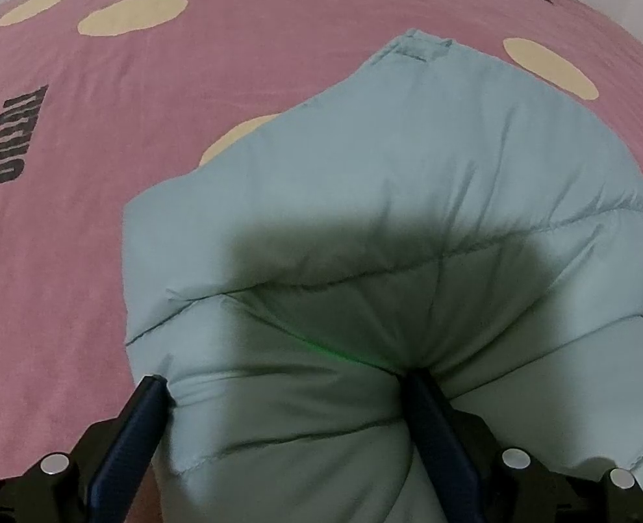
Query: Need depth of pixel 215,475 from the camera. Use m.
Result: 0.082 m
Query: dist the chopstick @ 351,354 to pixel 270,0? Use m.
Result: This photo doesn't show any chopstick.
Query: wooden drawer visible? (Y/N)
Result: N
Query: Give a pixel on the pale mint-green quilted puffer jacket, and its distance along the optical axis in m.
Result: 389,225, 0.096 m
